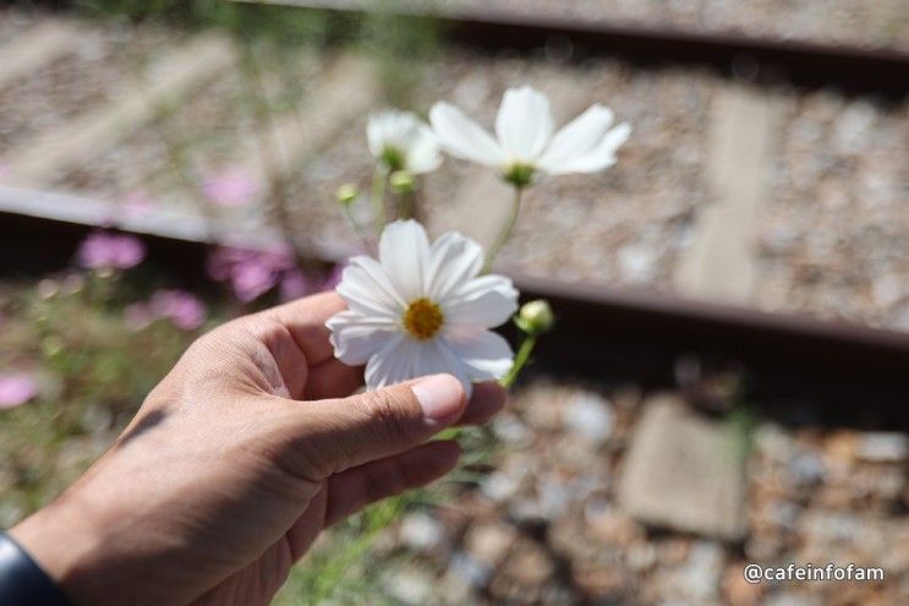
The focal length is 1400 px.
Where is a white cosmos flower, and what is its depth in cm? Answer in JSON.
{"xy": [530, 137], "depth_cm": 52.2}
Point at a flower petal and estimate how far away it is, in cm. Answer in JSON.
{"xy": [585, 143], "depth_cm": 52.3}
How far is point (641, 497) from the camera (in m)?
0.76
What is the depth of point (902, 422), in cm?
78.3
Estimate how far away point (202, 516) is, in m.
0.47
